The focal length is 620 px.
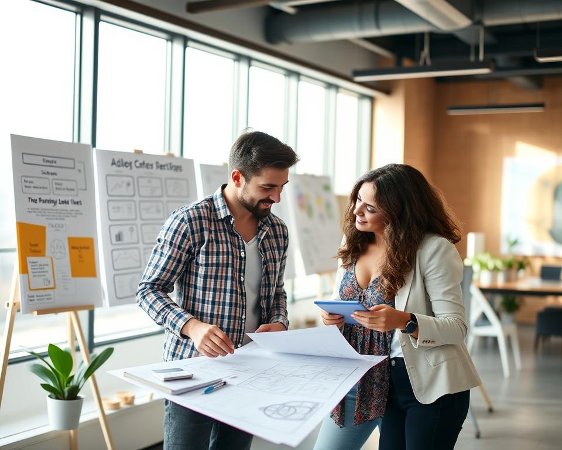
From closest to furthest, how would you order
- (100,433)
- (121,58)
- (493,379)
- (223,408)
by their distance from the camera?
(223,408), (100,433), (121,58), (493,379)

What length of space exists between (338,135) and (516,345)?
11.1 feet

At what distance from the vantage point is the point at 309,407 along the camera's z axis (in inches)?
59.6

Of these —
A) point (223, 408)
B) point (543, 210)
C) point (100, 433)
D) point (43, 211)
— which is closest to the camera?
point (223, 408)

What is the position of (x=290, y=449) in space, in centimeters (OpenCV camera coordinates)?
(6, 151, 414)

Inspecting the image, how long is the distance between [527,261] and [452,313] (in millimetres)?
6462

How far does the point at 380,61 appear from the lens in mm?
8578

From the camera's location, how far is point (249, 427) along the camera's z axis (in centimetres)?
141

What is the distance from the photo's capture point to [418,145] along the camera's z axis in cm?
915

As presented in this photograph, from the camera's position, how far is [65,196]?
338 cm

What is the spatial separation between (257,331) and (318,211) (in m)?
3.96

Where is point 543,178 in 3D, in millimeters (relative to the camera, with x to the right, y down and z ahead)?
(3978, -705, 9320)

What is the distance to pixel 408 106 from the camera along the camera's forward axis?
8.69m

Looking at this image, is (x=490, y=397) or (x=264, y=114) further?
(x=264, y=114)

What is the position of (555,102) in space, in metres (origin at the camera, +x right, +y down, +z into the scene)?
(4.15, -1.84, 9.29)

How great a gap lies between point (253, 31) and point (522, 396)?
166 inches

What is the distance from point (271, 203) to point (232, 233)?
7.0 inches

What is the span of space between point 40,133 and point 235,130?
221cm

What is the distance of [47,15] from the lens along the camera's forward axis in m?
4.26

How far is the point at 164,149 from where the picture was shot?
5.27m

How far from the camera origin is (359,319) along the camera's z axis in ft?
5.91

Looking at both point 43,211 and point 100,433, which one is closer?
point 43,211
